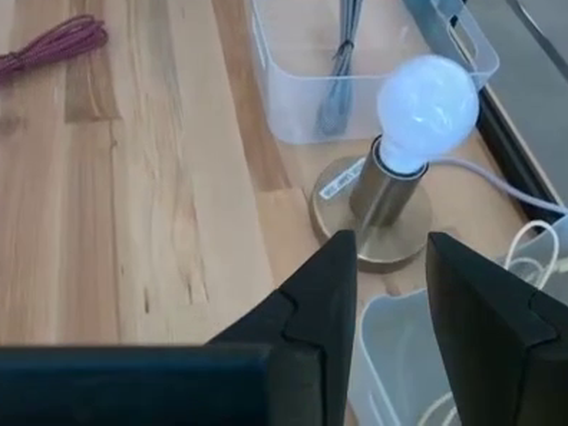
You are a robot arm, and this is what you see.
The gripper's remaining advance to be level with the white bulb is 15.1 cm.
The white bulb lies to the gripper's right.
